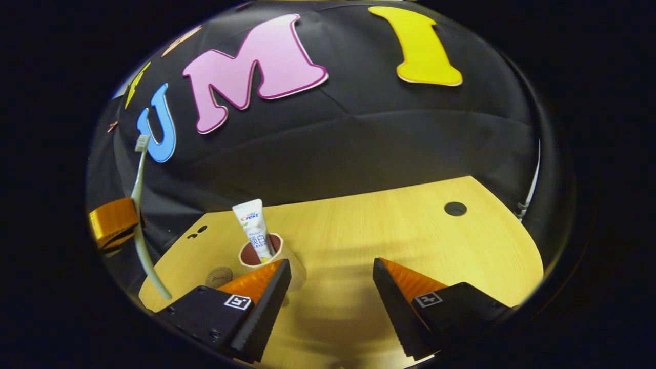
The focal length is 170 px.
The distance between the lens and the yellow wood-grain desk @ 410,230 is 27.5 cm.
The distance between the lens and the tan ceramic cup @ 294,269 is 21.7 cm.
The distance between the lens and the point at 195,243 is 42.0 cm.
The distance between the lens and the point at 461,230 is 22.1 cm.
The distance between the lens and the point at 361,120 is 31.0 cm.
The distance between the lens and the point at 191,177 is 45.8 cm.
